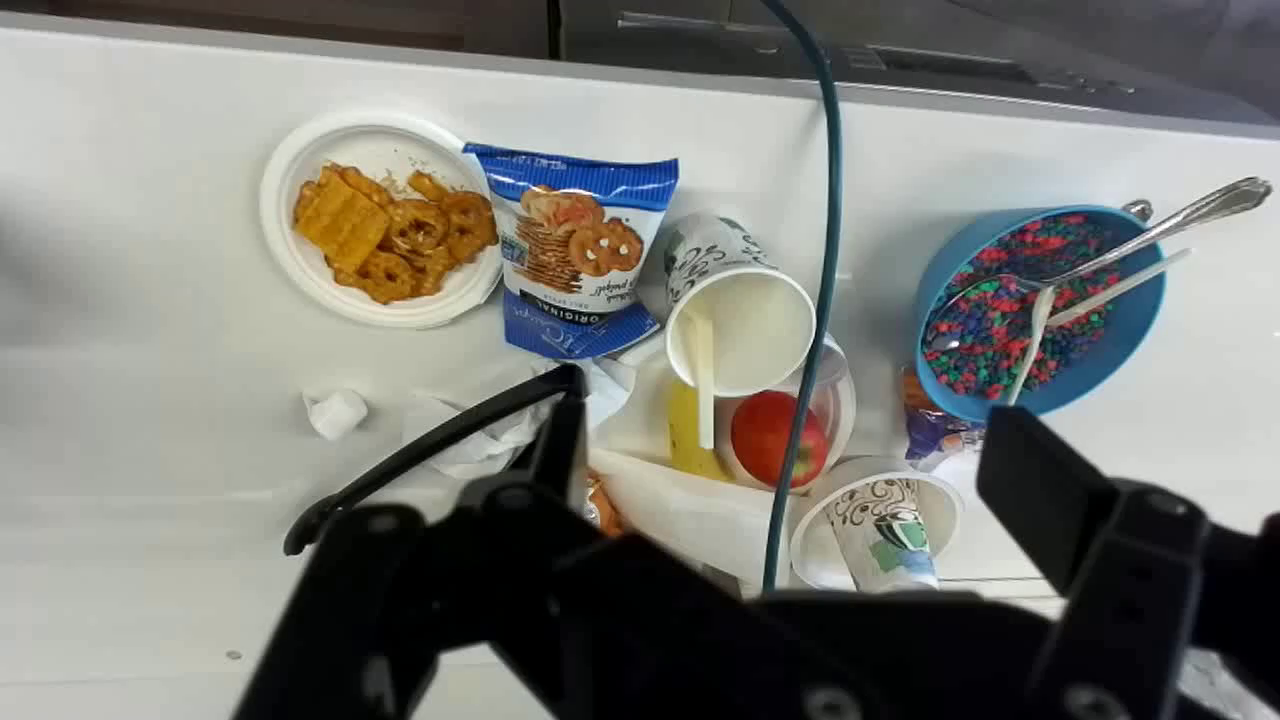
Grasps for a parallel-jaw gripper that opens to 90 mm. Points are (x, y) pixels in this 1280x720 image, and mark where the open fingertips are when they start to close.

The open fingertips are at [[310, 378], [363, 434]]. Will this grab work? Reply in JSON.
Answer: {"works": true}

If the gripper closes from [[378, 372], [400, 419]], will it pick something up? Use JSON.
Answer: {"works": false, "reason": "misses"}

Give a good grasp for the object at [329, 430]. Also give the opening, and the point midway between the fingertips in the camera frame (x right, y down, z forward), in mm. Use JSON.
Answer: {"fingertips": [[310, 374], [368, 435]], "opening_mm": 67, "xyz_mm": [-228, 32, 548]}

